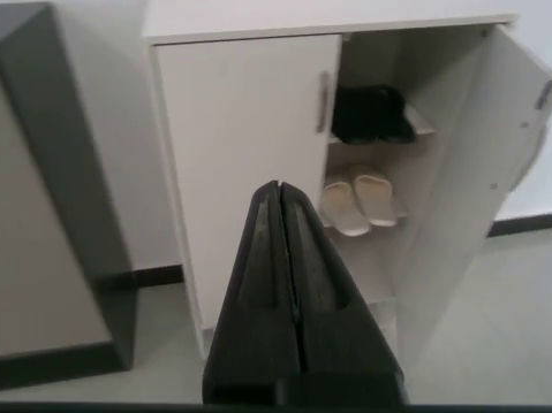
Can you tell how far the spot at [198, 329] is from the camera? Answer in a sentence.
I'd say 815 mm.

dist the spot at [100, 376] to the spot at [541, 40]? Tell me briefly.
1272 mm

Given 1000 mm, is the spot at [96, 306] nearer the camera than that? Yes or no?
Yes

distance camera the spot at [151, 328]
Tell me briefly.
965 mm.

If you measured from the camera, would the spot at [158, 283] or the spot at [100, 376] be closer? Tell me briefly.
The spot at [100, 376], I think.

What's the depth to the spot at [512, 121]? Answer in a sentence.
The camera is 534 mm from the spot at [512, 121].

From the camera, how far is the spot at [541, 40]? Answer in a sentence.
The spot at [541, 40] sits about 904 mm away.

